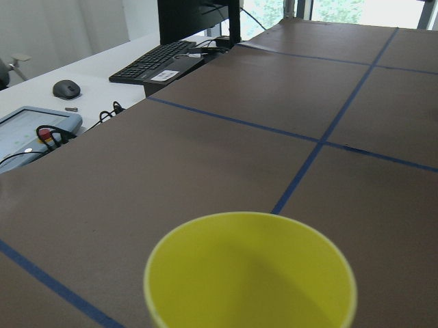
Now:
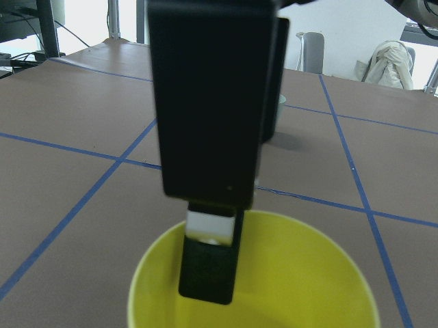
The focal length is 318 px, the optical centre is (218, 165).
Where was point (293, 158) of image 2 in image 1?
out of view
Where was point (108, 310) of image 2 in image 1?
hidden
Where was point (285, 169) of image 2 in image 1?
out of view
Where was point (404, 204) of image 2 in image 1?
out of view
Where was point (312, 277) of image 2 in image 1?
out of view
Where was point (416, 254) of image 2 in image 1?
out of view
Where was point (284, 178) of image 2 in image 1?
out of view
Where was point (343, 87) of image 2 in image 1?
out of view
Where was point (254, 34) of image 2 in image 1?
moved
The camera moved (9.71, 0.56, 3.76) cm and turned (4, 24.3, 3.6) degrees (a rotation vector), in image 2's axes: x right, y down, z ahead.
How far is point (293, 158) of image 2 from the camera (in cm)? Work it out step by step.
Match in image 1: out of view, so can't triangulate
Depth ≈ 60.5 cm
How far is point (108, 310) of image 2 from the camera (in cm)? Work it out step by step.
Match in image 1: hidden, so can't triangulate
Depth ≈ 30.1 cm
